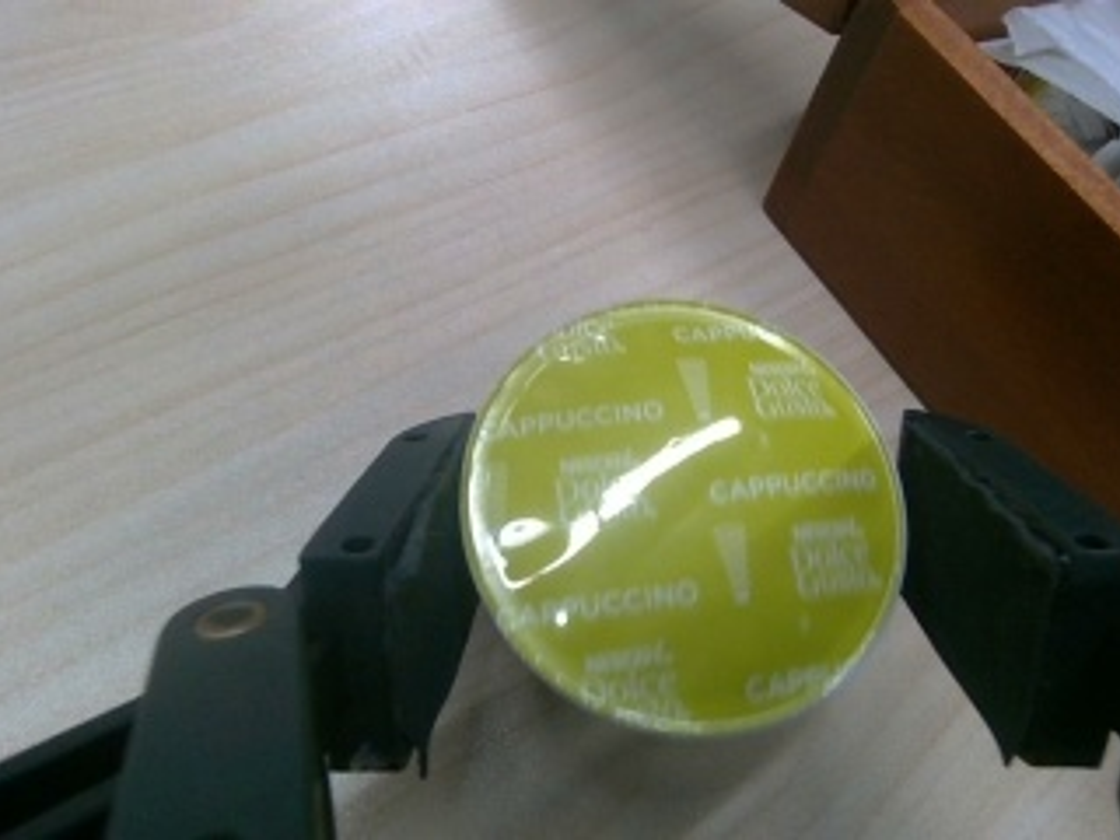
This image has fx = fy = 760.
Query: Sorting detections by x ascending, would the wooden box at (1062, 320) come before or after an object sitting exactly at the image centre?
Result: After.
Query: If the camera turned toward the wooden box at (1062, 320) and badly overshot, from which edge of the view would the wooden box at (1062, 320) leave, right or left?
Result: Left.
